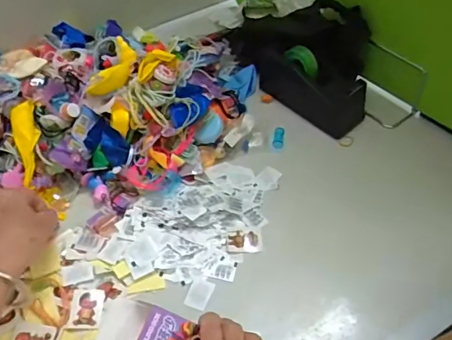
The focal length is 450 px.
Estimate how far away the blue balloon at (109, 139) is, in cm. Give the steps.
Opposite edges: (90, 129), (126, 163)
Real size ≈ 6.0 cm
Size in the image = √((126 − 90)² + (163 − 129)²) = 50 px
Distance from the camera = focal length × real size / size in the image = 450 × 6.0 / 50 = 54.0 cm
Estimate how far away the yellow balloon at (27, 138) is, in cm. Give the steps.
Opposite edges: (13, 107), (30, 186)
Real size ≈ 9.5 cm
Size in the image = √((30 − 13)² + (186 − 107)²) = 81 px
Distance from the camera = focal length × real size / size in the image = 450 × 9.5 / 81 = 52.8 cm
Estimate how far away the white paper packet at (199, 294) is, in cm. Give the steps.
Opposite edges: (205, 279), (191, 308)
Real size ≈ 3.3 cm
Size in the image = √((205 − 191)² + (308 − 279)²) = 32 px
Distance from the camera = focal length × real size / size in the image = 450 × 3.3 / 32 = 46.4 cm
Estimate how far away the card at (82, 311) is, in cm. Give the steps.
Opposite edges: (65, 327), (103, 291)
Real size ≈ 5.4 cm
Size in the image = √((103 − 65)² + (327 − 291)²) = 52 px
Distance from the camera = focal length × real size / size in the image = 450 × 5.4 / 52 = 46.7 cm
